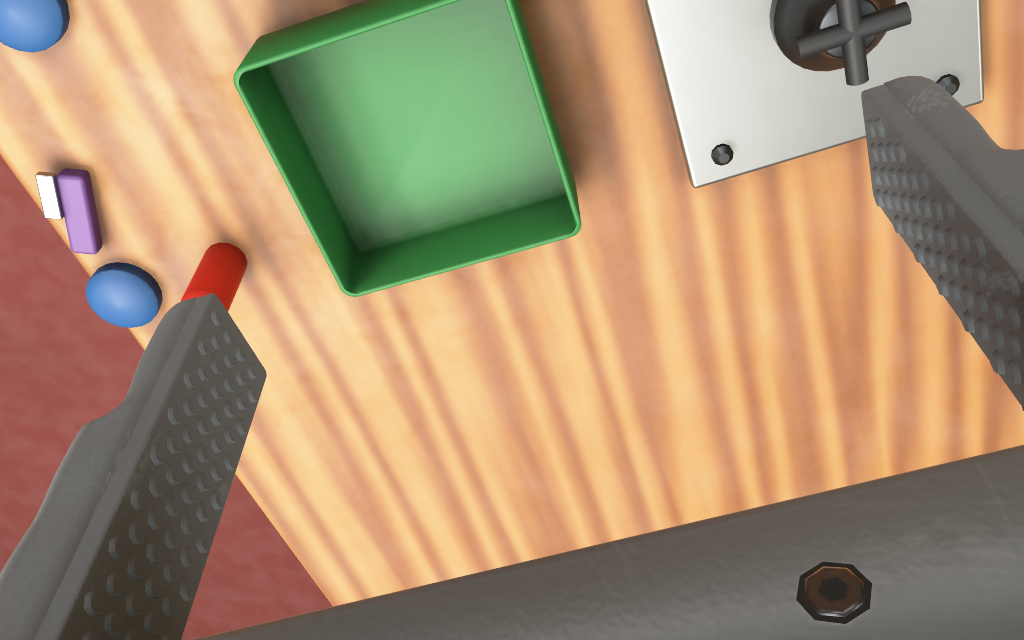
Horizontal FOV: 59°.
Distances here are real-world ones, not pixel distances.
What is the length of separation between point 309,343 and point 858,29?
373mm

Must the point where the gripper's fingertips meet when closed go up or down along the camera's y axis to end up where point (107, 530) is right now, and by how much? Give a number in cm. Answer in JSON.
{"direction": "down", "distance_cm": 3.9}

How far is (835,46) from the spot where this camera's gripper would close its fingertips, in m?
0.30

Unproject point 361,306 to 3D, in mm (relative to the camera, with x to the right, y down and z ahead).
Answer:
(-96, -9, 574)

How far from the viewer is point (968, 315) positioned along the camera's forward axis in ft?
0.38

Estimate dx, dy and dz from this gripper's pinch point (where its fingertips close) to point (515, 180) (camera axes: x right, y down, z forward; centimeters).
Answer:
(-0.2, -6.8, 36.6)

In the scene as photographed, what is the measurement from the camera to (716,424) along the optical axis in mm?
636

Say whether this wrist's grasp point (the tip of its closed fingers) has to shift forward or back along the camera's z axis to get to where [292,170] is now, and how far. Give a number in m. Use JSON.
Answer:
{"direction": "forward", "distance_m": 0.320}

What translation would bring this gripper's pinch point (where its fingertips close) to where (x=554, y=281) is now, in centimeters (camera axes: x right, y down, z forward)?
(2.3, -1.1, 41.0)

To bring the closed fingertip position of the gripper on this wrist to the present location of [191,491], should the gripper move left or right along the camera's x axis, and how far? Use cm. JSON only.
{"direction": "left", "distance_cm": 5.1}

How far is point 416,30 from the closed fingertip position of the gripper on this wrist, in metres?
0.35

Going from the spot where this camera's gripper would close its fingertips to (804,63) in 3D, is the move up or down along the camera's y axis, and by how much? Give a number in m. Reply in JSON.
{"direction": "up", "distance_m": 0.109}

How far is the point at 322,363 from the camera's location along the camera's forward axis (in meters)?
0.60

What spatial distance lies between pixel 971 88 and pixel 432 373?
0.36 metres

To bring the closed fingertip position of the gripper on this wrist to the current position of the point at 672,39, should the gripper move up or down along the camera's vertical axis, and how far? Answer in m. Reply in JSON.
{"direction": "up", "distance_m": 0.131}

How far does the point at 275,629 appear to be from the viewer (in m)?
0.07

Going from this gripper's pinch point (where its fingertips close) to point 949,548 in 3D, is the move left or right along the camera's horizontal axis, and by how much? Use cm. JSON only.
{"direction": "right", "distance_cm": 2.5}

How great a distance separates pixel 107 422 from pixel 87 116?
1.389ft

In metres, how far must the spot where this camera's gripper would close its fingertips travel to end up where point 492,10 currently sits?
0.34

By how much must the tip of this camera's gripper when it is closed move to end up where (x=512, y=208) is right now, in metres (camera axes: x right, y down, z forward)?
(-0.004, -0.052, 0.374)
